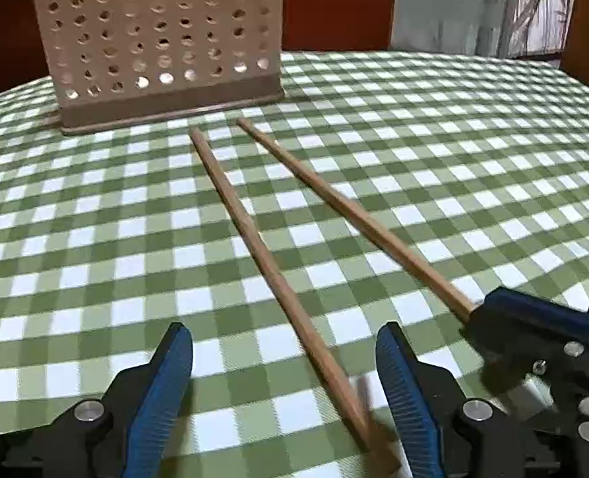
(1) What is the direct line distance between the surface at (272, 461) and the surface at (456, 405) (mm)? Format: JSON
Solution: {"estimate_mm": 67}
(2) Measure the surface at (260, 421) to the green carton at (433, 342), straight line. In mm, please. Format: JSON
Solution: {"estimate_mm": null}
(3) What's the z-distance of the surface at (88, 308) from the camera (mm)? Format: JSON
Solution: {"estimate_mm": 160}
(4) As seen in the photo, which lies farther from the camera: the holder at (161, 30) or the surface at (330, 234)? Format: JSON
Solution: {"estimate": "holder at (161, 30)"}
